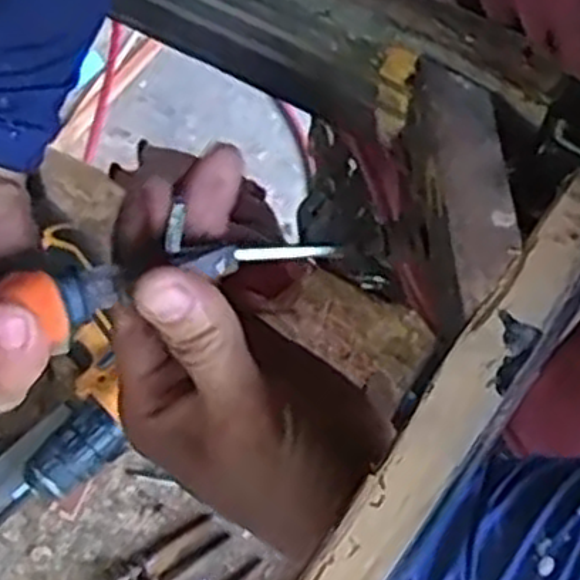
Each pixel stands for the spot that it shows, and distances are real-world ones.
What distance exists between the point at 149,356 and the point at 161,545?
0.37m

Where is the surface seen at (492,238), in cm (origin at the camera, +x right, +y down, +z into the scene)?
(6.3, -1.6, 29.5)

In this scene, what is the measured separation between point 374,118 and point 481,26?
0.06 meters

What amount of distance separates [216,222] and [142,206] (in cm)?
2.6

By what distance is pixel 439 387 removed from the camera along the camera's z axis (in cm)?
27.3

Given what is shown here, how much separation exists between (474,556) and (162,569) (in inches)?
15.28

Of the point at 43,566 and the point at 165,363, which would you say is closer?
the point at 165,363

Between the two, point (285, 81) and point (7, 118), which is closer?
point (7, 118)

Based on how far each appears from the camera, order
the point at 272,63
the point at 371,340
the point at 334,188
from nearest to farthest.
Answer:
1. the point at 272,63
2. the point at 334,188
3. the point at 371,340

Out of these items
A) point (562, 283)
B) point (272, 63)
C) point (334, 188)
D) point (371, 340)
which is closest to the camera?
point (562, 283)

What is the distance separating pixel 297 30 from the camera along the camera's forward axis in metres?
0.36

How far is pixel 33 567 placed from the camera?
2.191 ft

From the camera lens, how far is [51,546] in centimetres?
67.3

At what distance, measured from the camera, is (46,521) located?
680 mm

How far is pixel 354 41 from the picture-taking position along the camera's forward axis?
341 millimetres

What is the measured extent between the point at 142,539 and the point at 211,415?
1.241 ft

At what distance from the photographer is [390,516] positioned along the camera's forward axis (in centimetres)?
25.6

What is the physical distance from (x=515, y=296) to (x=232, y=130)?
4.014 feet

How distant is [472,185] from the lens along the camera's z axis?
30.4 cm

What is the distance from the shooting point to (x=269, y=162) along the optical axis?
4.780 feet

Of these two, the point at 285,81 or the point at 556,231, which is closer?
the point at 556,231

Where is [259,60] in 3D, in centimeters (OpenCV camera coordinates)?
(-1.2, -9.1, 38.9)

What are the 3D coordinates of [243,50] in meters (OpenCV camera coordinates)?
(-0.018, -0.095, 0.390)
